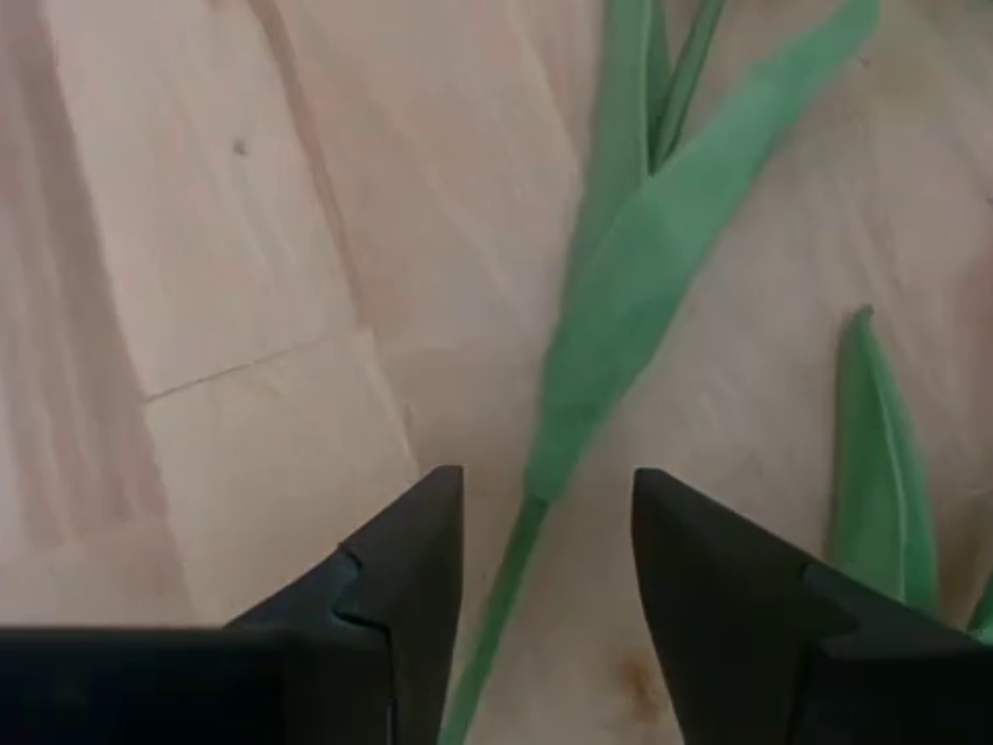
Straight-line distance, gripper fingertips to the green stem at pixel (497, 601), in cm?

About 2.2 cm

